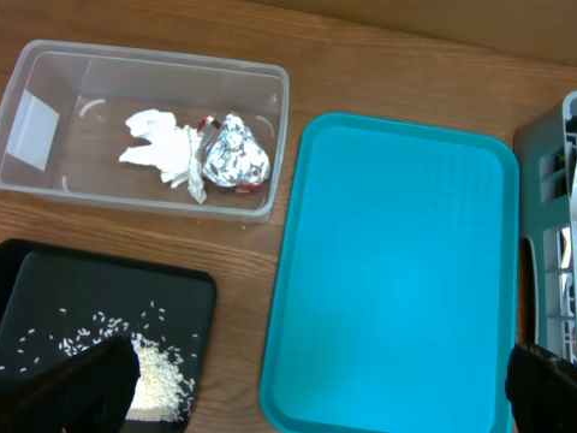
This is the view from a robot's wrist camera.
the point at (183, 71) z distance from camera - 0.493 m
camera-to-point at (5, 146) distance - 0.464 m
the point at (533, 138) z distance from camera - 0.496 m
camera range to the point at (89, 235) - 0.528 m
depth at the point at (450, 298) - 0.489 m
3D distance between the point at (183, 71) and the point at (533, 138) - 0.463 m
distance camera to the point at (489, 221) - 0.511 m
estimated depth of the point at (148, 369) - 0.480 m
